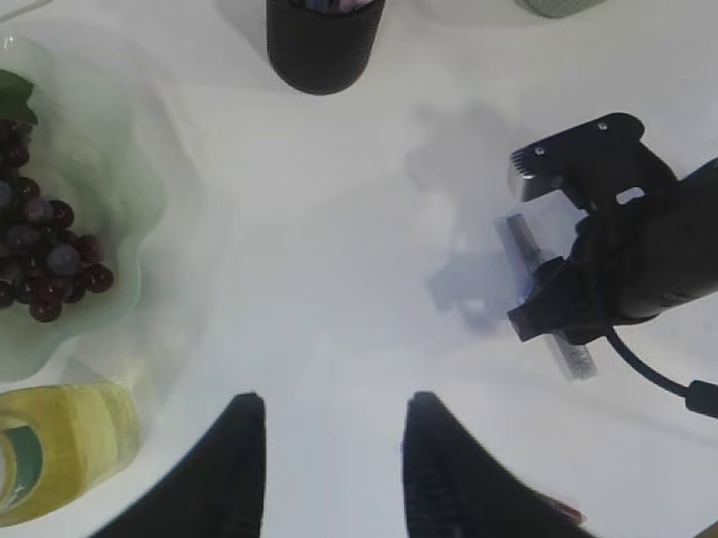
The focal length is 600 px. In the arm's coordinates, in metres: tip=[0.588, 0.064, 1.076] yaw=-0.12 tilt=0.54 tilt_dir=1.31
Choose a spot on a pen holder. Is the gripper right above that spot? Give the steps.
Pen holder: at (324, 43)
Spot straight below the gripper: (291, 391)
Gap right in the picture ≈ 0.016 m
Gap up in the picture ≈ 0.227 m
Picture right, in the arm's axes = (cos(yaw), sin(yaw)) = (cos(-0.12), sin(-0.12)) = (0.993, -0.120)
Picture up, in the arm's axes = (-sin(yaw), cos(yaw)) = (0.120, 0.993)
Move = gap right × picture right + gap up × picture up = 0.016 × (0.993, -0.120) + 0.227 × (0.120, 0.993) = (0.043, 0.223) m
Goal = tip + move = (0.588, 0.064) + (0.043, 0.223) = (0.631, 0.287) m
Distance to move = √(0.043² + 0.223²) = 0.227 m
Lined up (within 0.02 m)? 0.227 ≥ 0.02, so no
